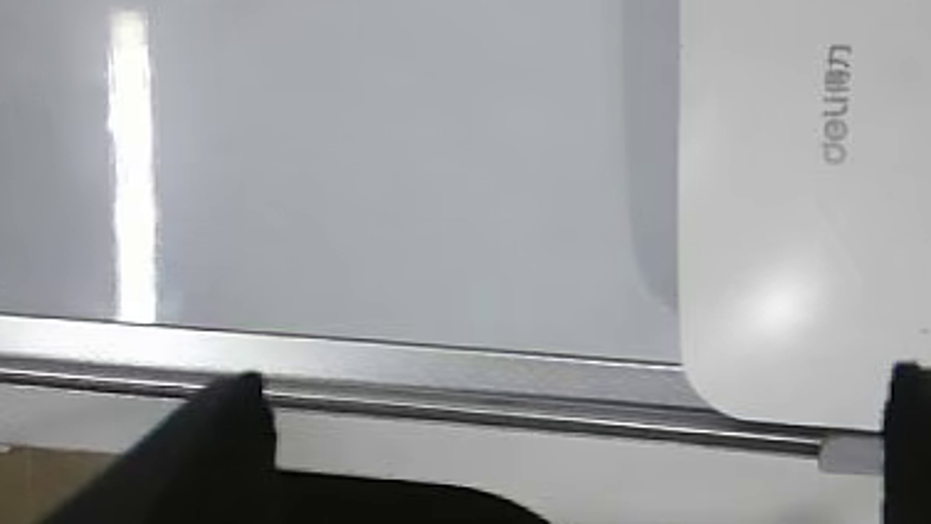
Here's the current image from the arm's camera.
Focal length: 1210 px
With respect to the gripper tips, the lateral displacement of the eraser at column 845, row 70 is 5.5 centimeters right.
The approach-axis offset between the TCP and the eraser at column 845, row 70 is 12.2 centimeters.
